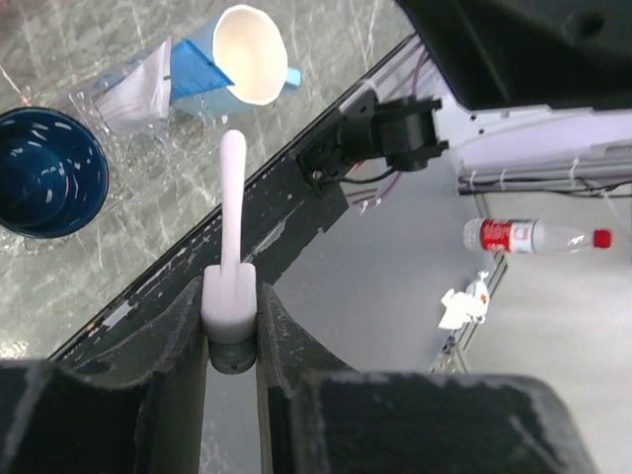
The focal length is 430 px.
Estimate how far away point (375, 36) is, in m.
0.66
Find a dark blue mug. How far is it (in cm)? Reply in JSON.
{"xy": [37, 170], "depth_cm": 35.6}
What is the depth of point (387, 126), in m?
0.51
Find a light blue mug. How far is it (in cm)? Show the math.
Pixel: (237, 39)
Edges: (203, 25), (246, 110)
Size in the image = sqrt((246 - 203)**2 + (110 - 25)**2) = 95 px
Actual size ~ 7.6 cm
Distance = focal length * actual size / size in the image = 430 * 7.6 / 95 = 34.4 cm
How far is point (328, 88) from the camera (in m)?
0.59
